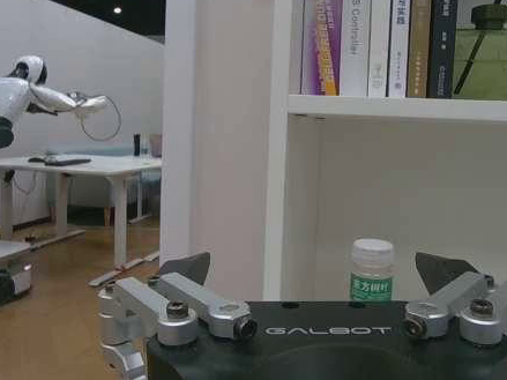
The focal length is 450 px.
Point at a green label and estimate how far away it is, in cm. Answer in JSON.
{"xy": [364, 289], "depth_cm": 43.0}
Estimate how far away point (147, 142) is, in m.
4.541
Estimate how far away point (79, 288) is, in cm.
277.6
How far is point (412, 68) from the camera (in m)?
0.475
